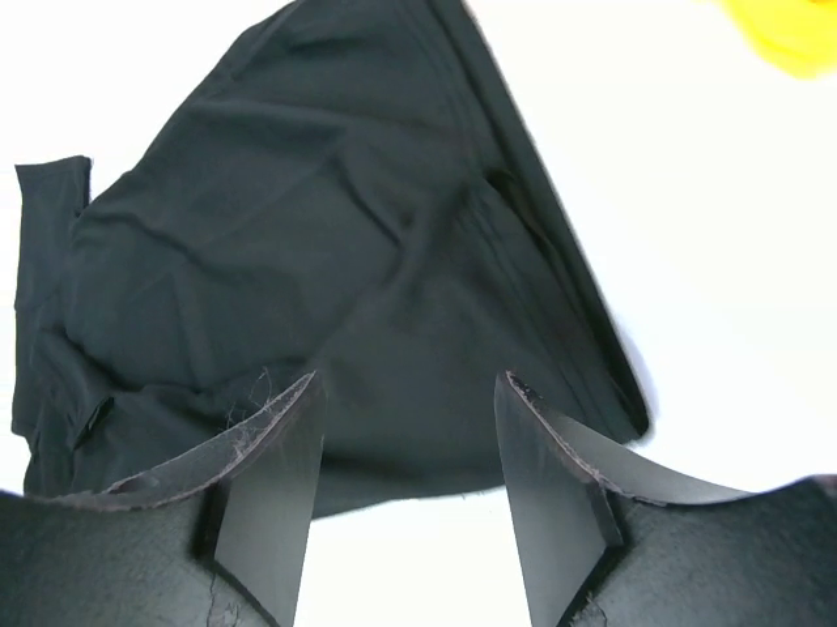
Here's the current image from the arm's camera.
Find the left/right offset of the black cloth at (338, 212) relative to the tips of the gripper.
4.2 centimetres to the left
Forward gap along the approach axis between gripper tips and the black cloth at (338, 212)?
15.3 centimetres
